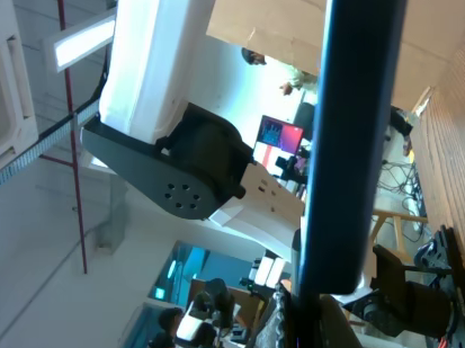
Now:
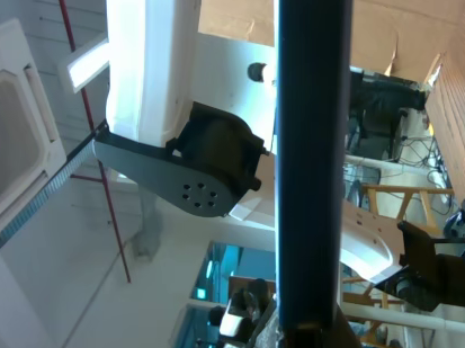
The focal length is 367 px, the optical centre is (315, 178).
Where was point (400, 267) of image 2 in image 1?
[370, 290]
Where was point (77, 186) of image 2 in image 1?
[44, 167]
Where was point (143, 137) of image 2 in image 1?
[134, 132]
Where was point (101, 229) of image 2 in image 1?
[64, 214]
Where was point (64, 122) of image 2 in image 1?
[42, 99]
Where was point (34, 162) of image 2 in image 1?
[2, 137]
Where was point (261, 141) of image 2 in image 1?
[251, 150]
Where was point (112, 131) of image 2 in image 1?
[103, 121]
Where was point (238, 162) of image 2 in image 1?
[225, 168]
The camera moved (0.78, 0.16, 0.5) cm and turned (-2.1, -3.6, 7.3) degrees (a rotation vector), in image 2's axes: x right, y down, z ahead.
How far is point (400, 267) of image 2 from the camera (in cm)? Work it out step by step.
Match in image 1: (370, 290)
Lens distortion: small
Corrected for the turn = (370, 290) rotated by (2.1, 3.6, -7.3) degrees = (406, 267)
Parallax in x = 406 - 400 = 6 px, too small to triangulate
Depth by eye ≈ 41.0 cm
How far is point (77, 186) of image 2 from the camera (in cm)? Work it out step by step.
Match in image 1: (44, 167)
Lens distortion: small
Corrected for the turn = (44, 167) rotated by (2.1, 3.6, -7.3) degrees = (78, 186)
Parallax in x = 78 - 77 = 1 px, too small to triangulate
Depth by eye ≈ 369.7 cm
